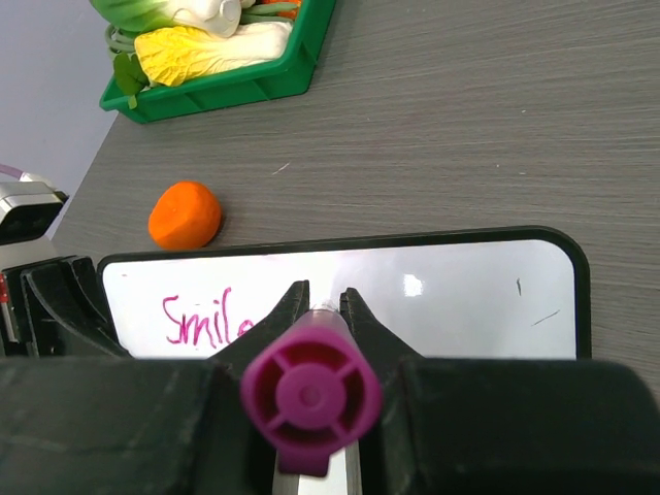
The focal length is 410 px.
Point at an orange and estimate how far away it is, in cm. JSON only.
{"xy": [187, 216], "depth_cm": 42.5}
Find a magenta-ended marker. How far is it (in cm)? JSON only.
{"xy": [310, 389], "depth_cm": 4.8}
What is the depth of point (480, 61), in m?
0.393
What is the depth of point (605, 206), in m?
0.290
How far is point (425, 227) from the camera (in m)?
0.351
